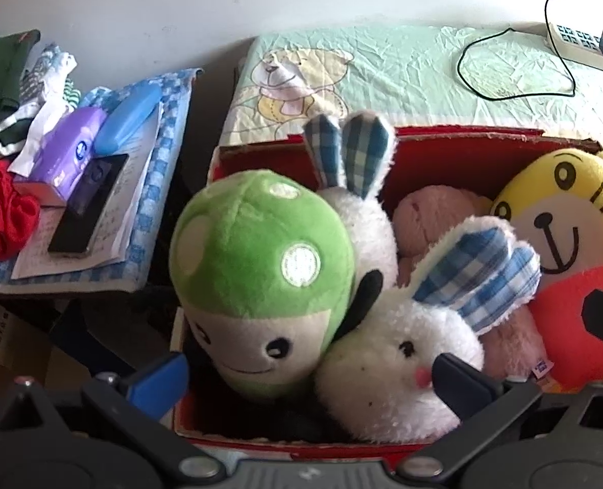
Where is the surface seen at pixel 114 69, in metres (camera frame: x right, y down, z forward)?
(-0.393, -0.370, 0.667)

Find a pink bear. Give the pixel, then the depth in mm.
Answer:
(434, 215), 237 mm

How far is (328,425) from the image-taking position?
154 mm

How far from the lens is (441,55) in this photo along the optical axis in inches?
20.28

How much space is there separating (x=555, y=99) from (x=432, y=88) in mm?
196

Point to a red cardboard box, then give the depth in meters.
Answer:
(454, 137), 0.236 meters

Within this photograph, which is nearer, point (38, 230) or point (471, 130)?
point (471, 130)

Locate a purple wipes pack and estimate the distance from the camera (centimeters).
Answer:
(71,149), 45.1 centimeters

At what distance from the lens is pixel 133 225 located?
42.1cm

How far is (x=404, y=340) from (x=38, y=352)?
1402 mm

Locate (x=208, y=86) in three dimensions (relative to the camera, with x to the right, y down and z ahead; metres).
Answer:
(-0.194, -0.327, 0.725)

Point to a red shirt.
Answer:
[578, 324]

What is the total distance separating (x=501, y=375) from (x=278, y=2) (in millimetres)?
648

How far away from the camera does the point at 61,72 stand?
524 mm

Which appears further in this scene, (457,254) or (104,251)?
(104,251)

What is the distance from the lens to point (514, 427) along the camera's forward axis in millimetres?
71

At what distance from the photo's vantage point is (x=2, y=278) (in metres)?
0.42

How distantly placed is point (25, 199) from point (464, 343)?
554 mm

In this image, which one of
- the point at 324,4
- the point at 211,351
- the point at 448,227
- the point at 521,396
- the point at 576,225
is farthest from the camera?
the point at 324,4

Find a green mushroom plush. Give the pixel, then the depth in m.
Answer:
(260, 261), 0.129 m

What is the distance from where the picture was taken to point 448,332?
0.15 m

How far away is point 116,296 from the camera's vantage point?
0.39m

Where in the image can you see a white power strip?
[582,44]
